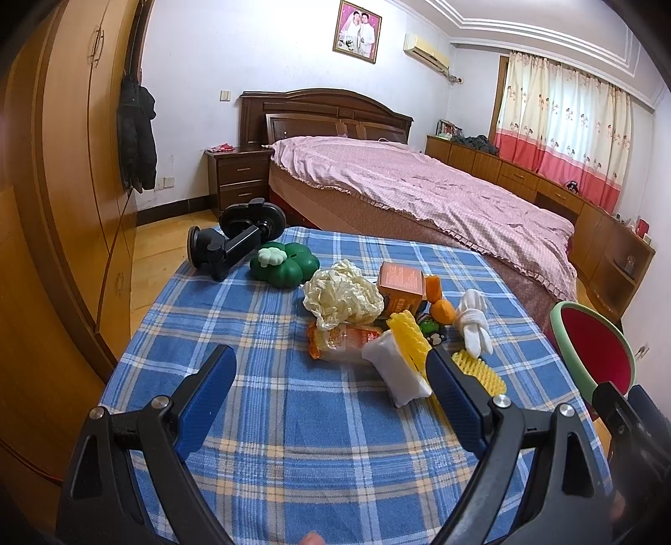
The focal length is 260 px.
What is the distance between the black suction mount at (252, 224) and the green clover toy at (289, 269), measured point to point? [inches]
~4.9 in

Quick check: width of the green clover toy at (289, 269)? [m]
Maybe 0.095 m.

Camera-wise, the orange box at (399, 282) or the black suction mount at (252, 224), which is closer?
I'd say the orange box.

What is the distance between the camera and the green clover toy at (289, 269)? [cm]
About 33.0 cm from the camera.

